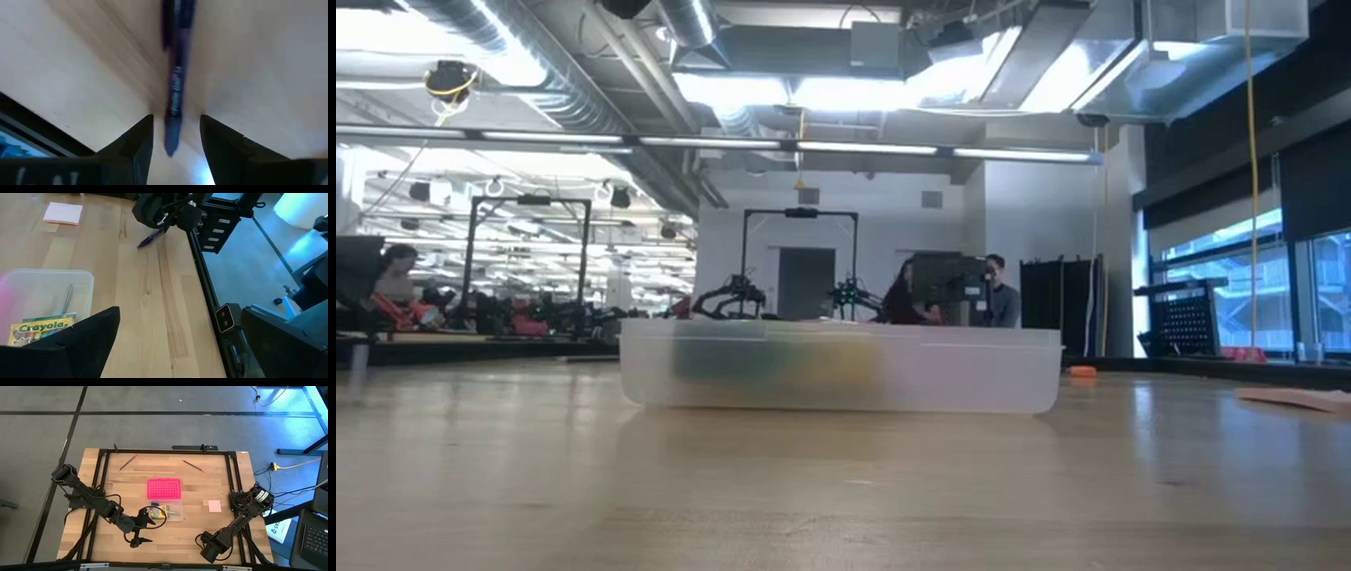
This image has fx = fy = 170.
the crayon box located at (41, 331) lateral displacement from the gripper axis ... left by 177 millimetres
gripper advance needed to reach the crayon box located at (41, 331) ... 89 millimetres
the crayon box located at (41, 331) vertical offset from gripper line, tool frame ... down by 75 millimetres
